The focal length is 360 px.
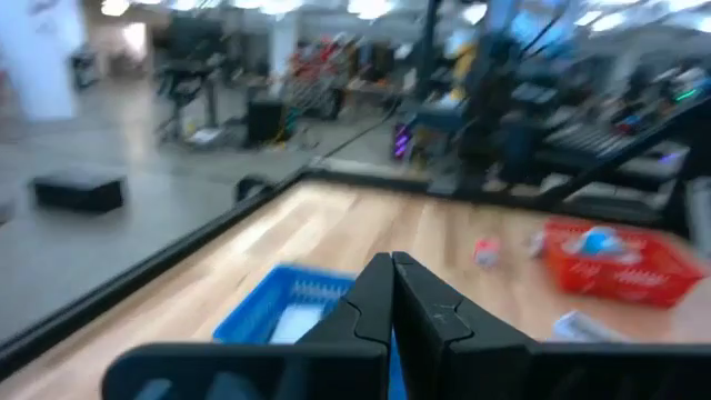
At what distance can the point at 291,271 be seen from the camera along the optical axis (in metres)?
0.345

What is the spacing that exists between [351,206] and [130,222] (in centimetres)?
223.1

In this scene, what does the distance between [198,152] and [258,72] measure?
4.950 ft

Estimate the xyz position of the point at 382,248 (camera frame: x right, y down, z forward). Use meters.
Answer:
(0.035, 0.065, 0.525)

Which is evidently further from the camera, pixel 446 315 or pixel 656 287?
pixel 656 287

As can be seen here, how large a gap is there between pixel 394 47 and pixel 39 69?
429.8cm

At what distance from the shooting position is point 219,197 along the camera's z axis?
2.853m

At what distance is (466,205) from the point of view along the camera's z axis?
0.713 meters

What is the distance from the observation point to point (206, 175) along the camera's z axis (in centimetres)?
336.0

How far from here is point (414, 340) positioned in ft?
0.255

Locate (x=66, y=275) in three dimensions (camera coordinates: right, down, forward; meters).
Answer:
(-1.445, 0.354, 1.756)

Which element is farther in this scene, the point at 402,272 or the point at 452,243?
the point at 452,243

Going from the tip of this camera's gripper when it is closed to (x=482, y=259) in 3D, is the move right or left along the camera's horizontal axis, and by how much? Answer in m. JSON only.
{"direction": "right", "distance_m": 0.159}

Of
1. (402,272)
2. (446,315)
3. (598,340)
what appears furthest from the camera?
(598,340)

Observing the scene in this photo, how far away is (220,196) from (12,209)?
1.318 m

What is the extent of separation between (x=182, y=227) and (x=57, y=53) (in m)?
3.565

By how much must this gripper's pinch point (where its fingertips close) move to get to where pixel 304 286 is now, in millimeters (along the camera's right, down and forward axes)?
(-62, 60, 235)

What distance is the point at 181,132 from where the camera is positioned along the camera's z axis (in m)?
4.049

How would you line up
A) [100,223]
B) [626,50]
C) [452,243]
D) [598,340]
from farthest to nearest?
[626,50] > [100,223] > [452,243] > [598,340]

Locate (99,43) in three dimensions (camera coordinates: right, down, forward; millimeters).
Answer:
(-3397, -2089, 4657)

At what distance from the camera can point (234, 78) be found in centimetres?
478.5

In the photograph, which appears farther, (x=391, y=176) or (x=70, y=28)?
(x=70, y=28)

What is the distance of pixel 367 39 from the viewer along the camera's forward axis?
188.84 inches

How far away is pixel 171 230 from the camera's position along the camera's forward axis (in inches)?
89.67

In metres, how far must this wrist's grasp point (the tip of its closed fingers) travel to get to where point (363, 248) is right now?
0.414

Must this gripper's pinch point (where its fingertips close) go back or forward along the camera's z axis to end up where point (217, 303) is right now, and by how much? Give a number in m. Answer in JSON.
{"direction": "forward", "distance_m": 0.268}

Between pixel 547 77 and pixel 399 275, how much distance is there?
1.765 ft
